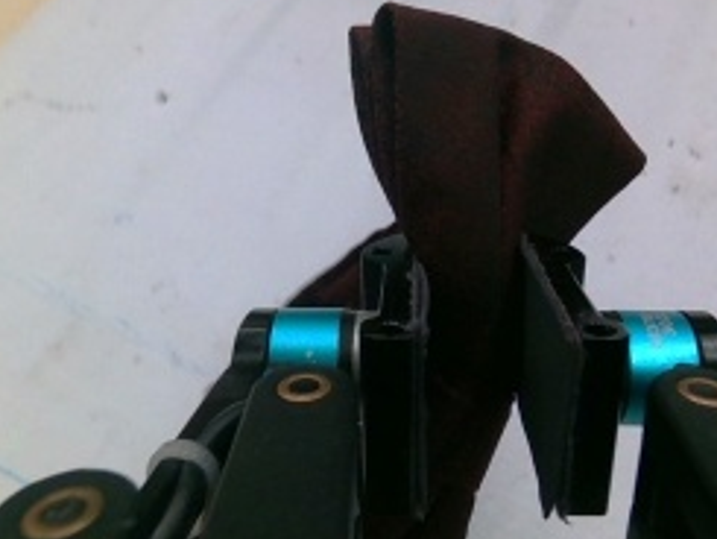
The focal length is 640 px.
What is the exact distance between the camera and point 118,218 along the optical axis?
24.5cm

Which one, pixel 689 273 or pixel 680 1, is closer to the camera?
pixel 689 273

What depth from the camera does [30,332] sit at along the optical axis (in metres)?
0.229

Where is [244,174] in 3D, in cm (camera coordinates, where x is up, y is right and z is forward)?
(3.6, -4.3, 24.6)

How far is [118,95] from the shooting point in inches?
10.81

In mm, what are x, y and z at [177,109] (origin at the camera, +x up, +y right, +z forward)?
(66, -74, 266)

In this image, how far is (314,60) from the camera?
0.877 ft

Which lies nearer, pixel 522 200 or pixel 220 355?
pixel 522 200

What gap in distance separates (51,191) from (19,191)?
1.4 centimetres

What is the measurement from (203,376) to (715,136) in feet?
0.654

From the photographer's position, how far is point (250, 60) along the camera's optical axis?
0.272 meters

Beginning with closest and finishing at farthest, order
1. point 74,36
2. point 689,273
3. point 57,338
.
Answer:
point 689,273, point 57,338, point 74,36

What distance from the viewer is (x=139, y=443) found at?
0.672 ft

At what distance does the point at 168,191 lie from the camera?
0.247 meters

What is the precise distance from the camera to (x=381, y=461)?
7.9 centimetres

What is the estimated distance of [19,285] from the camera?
9.38 inches

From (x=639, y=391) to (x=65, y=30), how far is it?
0.307 metres

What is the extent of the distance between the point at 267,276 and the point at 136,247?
0.052 m

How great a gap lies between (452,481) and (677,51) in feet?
0.731

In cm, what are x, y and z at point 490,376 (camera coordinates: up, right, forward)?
(-1.5, 1.9, 8.9)

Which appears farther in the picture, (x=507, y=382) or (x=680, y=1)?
(x=680, y=1)

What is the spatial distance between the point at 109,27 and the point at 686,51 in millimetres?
250

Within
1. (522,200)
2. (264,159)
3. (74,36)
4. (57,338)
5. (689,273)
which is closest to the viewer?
(522,200)
